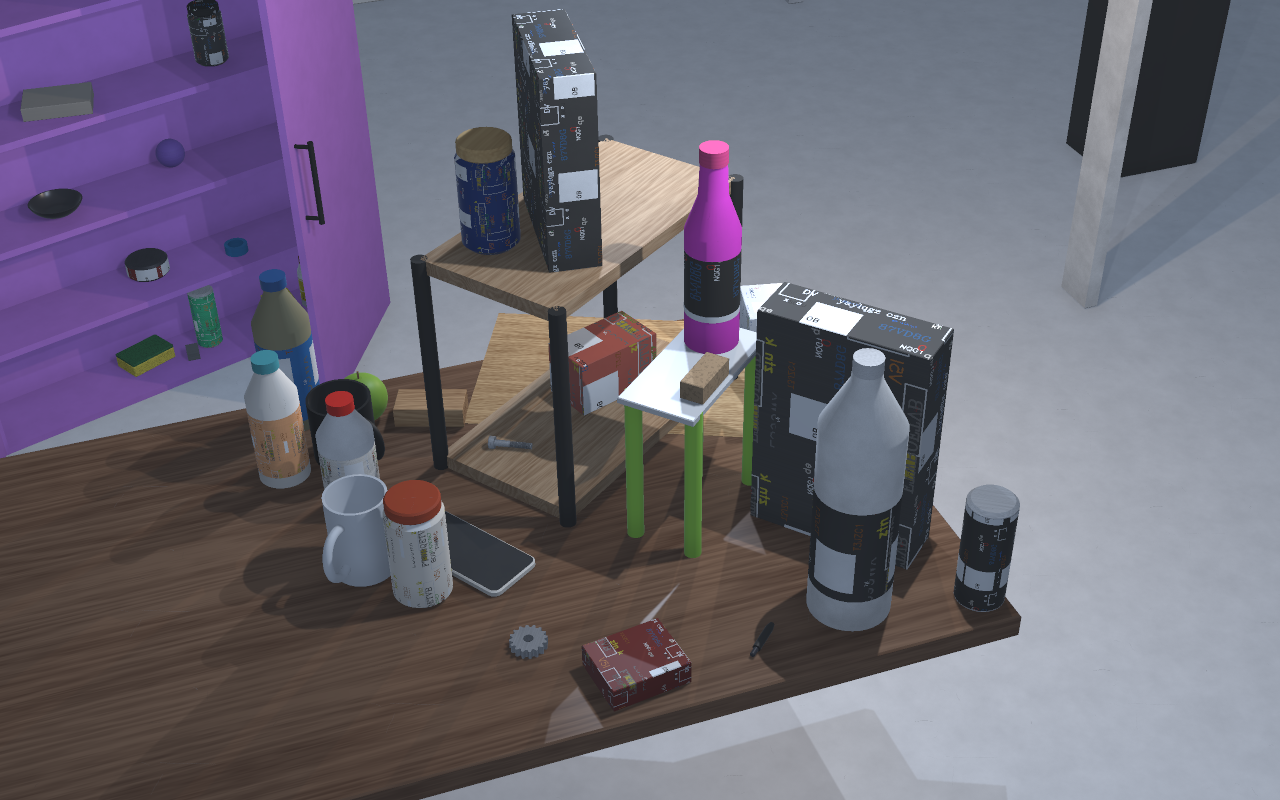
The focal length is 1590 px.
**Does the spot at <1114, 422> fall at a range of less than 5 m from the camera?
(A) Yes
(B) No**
A

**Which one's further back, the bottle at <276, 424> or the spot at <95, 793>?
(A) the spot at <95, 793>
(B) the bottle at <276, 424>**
B

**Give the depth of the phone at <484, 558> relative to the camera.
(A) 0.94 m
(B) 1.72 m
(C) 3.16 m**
B

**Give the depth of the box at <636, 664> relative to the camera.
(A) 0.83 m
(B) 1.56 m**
B

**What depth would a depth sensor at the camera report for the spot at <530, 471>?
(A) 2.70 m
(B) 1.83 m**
B

